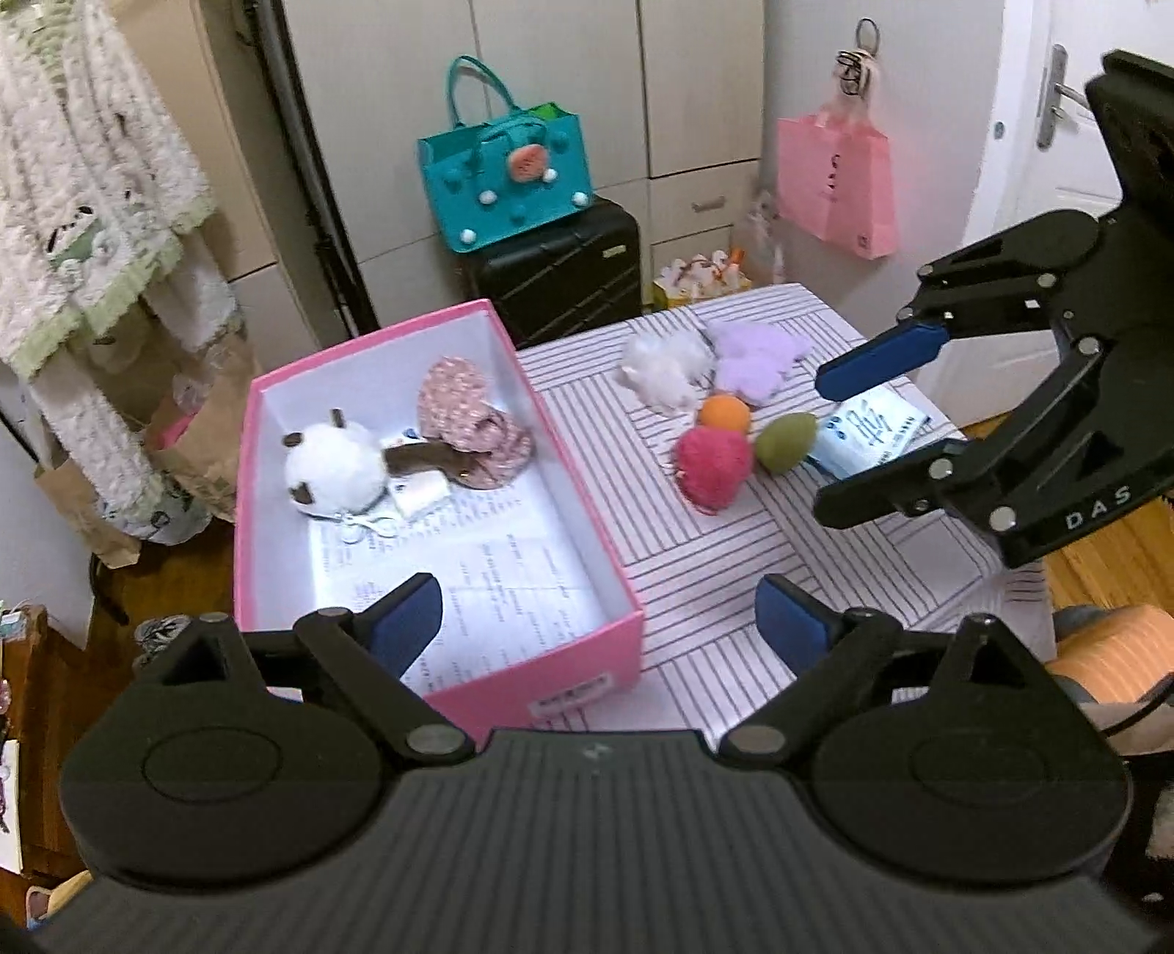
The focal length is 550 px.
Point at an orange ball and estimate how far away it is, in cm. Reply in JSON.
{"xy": [725, 413], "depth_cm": 42.3}
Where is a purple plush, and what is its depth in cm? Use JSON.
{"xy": [756, 360], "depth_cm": 46.2}
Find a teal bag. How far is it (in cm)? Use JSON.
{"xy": [507, 180], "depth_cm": 88.5}
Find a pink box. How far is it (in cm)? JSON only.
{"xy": [443, 696], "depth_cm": 21.6}
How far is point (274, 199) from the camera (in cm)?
98.4
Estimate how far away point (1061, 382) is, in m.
0.111
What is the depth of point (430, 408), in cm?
38.9
